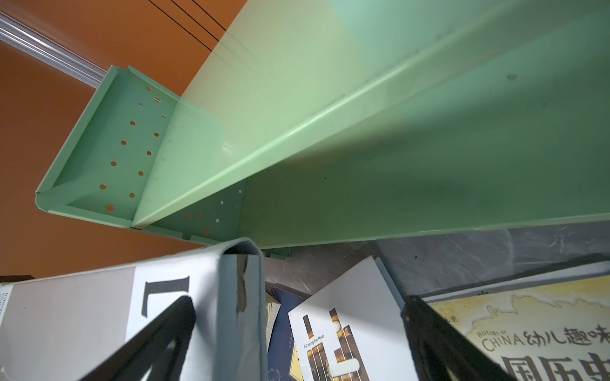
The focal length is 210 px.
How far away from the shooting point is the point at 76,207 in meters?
0.236

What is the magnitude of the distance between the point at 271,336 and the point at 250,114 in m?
0.411

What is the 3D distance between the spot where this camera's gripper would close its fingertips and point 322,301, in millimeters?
261

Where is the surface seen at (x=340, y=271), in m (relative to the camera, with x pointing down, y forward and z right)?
(0.132, 0.356, 0.069)

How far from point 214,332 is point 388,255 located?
280 mm

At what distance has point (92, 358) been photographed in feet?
0.427

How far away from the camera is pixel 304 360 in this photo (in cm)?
31.4

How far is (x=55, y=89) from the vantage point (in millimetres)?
569

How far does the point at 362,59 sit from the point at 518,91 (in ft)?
0.589

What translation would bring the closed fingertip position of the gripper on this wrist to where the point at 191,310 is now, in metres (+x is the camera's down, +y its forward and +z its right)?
(0.000, -0.001, -0.047)

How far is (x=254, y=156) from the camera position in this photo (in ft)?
0.311

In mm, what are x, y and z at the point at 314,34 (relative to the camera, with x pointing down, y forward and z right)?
(-60, 91, 7)

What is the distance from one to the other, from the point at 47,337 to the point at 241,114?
0.744ft

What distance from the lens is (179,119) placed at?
27.9cm

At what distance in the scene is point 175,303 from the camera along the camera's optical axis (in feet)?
0.285

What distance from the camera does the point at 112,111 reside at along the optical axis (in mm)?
280

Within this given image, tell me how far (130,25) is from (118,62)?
0.153 m

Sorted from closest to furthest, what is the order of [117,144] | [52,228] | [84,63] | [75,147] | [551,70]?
[551,70], [75,147], [117,144], [52,228], [84,63]

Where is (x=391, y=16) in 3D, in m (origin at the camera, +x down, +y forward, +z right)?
(-0.045, 0.060, 0.026)

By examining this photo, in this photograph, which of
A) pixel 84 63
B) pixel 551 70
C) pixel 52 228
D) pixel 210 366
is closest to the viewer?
pixel 210 366

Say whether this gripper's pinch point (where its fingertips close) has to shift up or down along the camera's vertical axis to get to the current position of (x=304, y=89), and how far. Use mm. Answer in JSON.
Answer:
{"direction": "up", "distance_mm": 85}

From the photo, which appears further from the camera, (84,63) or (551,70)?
(84,63)

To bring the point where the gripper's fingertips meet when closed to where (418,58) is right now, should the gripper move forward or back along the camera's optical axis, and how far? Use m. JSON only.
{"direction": "back", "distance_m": 0.046}

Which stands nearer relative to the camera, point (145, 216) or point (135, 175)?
point (145, 216)

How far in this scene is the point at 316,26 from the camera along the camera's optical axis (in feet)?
0.304

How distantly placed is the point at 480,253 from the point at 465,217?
4.95 inches

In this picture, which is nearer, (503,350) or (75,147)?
(503,350)
